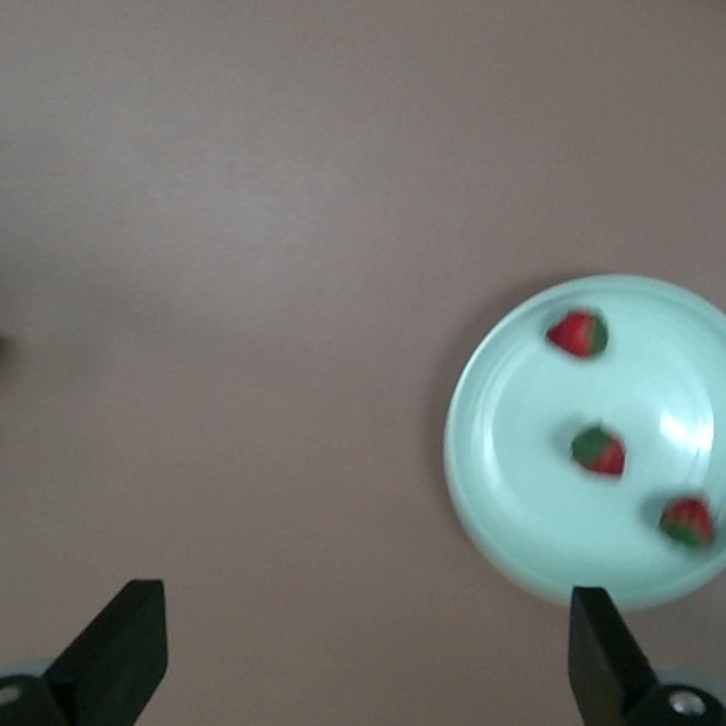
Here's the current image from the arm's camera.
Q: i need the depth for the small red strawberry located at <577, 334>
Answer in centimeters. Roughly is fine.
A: 41 centimeters
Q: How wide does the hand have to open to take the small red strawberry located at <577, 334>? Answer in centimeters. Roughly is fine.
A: 3 centimeters
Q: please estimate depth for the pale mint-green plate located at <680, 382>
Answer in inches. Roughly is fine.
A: 17 inches
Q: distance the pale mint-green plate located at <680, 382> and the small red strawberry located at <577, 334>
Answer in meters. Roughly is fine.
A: 0.08 meters
